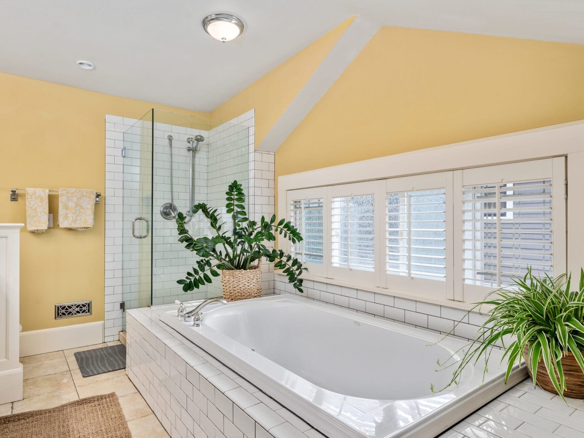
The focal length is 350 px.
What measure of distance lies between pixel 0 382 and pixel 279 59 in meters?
3.01

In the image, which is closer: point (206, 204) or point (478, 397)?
point (478, 397)

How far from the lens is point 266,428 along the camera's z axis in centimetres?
115

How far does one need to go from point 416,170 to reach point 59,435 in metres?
2.54

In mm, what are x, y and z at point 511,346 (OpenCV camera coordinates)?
(769, 448, 1234)

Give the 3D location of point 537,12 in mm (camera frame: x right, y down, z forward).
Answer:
(968, -814, 1386)

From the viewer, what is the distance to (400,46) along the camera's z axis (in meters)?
2.20

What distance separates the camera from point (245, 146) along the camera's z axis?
3.31 m

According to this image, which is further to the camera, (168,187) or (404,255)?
(168,187)

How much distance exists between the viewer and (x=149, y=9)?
6.93 feet

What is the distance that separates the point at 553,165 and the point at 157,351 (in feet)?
7.51

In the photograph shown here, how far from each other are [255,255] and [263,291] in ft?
1.88

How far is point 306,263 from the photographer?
2.92 m

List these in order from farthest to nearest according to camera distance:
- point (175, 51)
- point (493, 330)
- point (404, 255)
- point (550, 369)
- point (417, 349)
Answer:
point (175, 51)
point (404, 255)
point (417, 349)
point (493, 330)
point (550, 369)

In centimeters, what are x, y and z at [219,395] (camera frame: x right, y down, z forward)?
(-30, 72, 144)

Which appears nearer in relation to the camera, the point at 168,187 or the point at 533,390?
the point at 533,390

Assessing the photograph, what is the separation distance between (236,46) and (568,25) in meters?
1.99

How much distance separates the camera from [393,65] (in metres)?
2.25

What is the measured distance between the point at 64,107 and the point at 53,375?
2.34 m

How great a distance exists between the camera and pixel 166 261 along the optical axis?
2803 mm

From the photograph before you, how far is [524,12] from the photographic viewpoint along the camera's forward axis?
4.71 feet

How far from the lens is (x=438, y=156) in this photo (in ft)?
6.38

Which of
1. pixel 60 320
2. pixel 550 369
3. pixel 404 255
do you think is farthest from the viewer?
pixel 60 320
